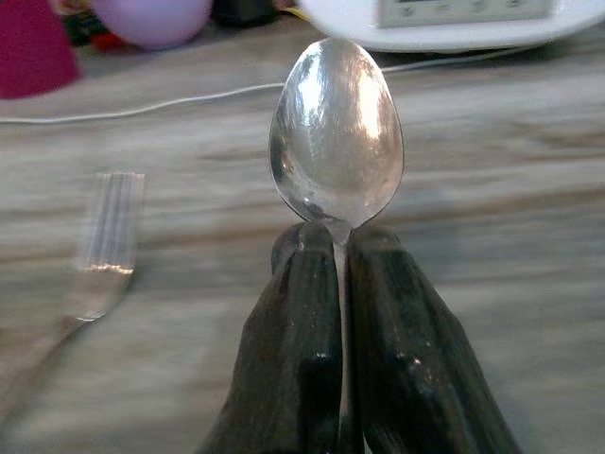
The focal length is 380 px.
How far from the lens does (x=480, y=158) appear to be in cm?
20.0

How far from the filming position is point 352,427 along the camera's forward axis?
0.071 m

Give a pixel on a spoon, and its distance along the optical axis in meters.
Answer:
[336, 141], 0.124 meters

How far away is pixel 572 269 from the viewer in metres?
0.138

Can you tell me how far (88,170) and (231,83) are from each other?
147 millimetres

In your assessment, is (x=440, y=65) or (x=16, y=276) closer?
(x=16, y=276)

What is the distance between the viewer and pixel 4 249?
180mm

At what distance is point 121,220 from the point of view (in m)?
0.188

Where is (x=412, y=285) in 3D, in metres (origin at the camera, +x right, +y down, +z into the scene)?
(0.020, 0.012, 0.069)

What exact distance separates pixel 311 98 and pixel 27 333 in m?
0.134

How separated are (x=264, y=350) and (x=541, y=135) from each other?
8.54 inches

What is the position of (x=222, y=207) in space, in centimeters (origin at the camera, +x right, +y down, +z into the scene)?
(-4.0, -0.6, 18.8)

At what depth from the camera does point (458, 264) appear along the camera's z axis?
145 mm

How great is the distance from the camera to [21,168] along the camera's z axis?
246 mm

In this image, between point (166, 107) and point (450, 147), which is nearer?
point (450, 147)

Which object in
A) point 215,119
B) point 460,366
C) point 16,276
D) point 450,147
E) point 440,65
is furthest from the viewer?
point 440,65

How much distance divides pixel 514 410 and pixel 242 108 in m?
0.249

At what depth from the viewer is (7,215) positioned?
20.4 cm
